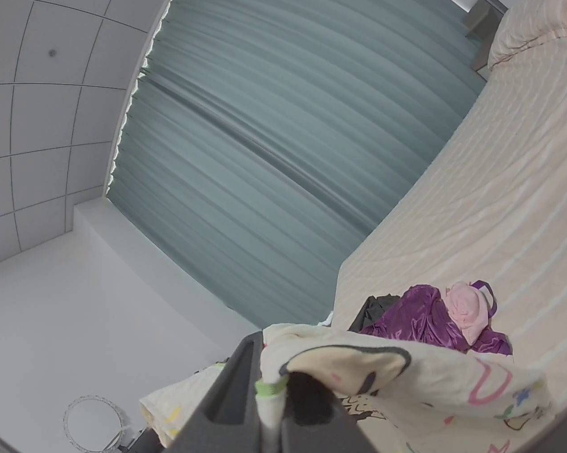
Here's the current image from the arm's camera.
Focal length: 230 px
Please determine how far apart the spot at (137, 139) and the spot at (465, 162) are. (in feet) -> 8.7 feet.
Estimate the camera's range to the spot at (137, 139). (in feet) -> 6.6 feet.
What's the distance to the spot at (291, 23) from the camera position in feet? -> 4.3 feet.
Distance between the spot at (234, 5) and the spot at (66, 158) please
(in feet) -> 6.8 feet.
